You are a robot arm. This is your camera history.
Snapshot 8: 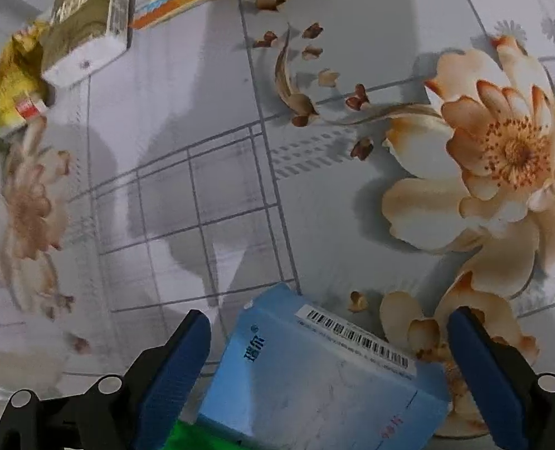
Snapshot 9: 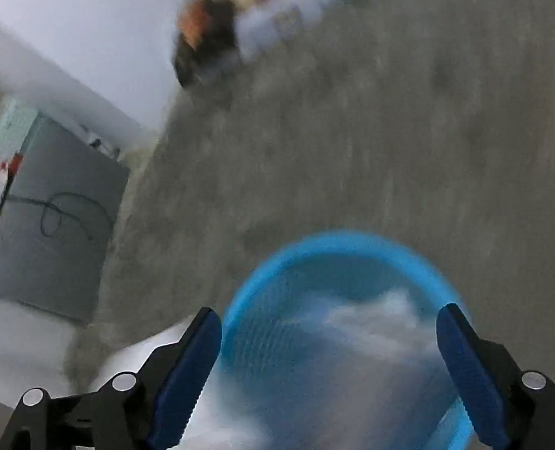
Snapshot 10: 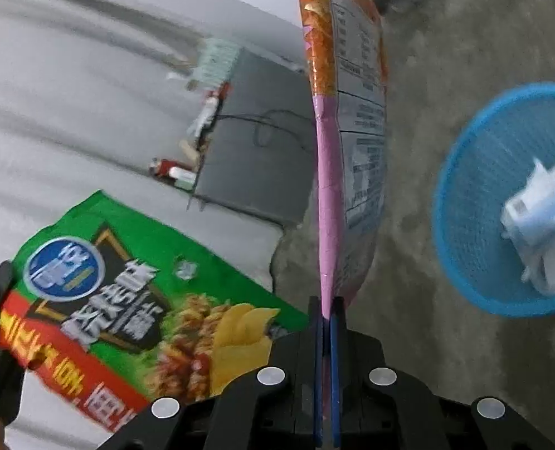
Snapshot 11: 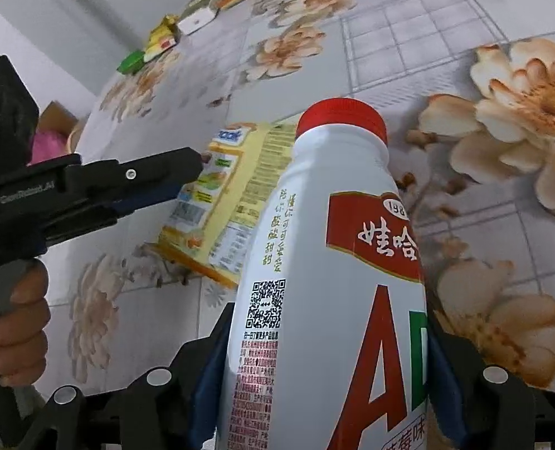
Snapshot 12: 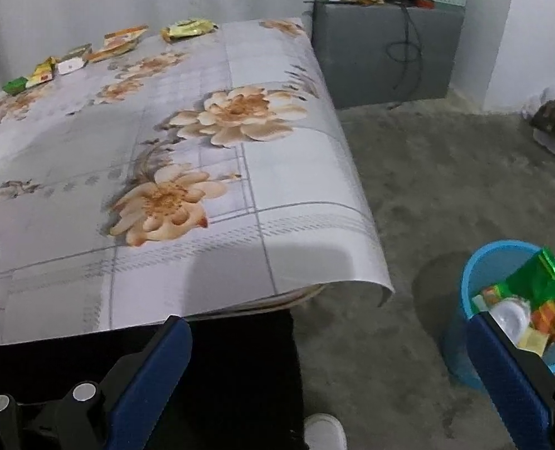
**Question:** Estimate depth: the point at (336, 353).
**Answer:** 633 millimeters or so.

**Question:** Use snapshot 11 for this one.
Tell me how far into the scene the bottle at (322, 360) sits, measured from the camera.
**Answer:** Close to 73 millimeters.

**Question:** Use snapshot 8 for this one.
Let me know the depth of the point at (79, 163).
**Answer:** That's 139 millimeters.

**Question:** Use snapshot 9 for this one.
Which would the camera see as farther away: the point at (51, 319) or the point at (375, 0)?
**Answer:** The point at (51, 319) is further away.

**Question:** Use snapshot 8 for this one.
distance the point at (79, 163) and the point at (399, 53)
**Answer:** roughly 142 millimeters

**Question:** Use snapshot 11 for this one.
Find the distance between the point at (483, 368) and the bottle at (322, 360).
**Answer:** 42 millimeters

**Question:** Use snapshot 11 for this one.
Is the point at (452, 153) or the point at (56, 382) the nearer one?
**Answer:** The point at (452, 153) is nearer.

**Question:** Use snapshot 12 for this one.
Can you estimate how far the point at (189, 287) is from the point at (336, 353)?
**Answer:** It comes to 516 millimeters.

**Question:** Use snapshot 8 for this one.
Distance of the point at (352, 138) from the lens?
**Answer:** It's 103 millimeters away.

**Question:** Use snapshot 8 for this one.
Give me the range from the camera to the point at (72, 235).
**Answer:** It's about 140 millimeters away.

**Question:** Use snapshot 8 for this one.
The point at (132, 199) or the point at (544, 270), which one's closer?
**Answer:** The point at (544, 270) is closest.

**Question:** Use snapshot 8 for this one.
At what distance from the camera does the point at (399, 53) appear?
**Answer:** 99 millimeters, roughly.

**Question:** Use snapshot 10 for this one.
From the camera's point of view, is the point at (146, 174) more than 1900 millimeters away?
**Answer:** No.

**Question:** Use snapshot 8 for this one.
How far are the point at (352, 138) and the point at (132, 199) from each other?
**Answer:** About 86 millimeters.

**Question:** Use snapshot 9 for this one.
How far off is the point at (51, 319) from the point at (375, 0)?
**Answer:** Roughly 1369 millimeters.

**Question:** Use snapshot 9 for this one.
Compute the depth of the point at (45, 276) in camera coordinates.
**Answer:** That's 850 millimeters.

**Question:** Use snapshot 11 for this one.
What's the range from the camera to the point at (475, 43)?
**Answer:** Around 156 millimeters.

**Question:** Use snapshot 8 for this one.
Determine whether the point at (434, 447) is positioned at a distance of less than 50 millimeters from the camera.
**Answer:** No.

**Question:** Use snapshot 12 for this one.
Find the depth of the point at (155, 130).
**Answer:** Depth: 315 millimeters.

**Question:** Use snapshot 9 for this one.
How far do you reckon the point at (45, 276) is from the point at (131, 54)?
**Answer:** Straight line: 754 millimeters.

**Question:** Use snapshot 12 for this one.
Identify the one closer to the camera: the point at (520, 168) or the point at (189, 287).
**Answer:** The point at (189, 287) sits closer.

